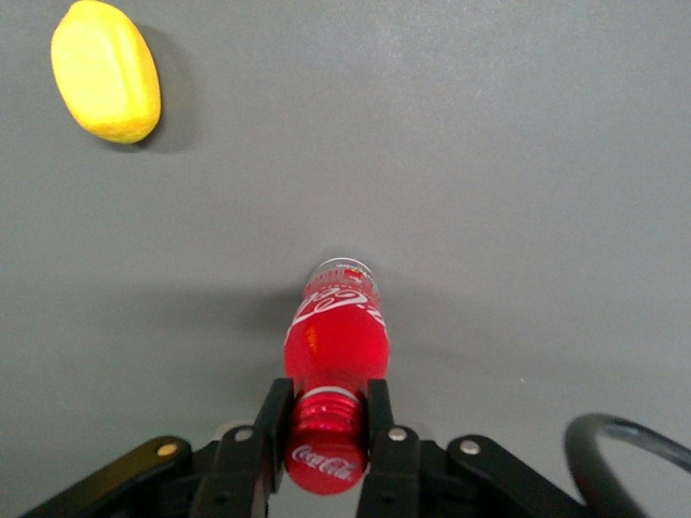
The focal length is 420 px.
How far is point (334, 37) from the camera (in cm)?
27.2
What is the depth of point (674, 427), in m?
0.344
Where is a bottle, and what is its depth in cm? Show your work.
Pixel: (337, 340)
Opposite edges: (288, 376), (384, 376)
Size in the image = 384 - 288 = 96 px
Actual size ≈ 4.0 cm
Distance from the camera = focal length * actual size / size in the image = 420 * 4.0 / 96 = 17.5 cm
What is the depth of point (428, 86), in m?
0.280
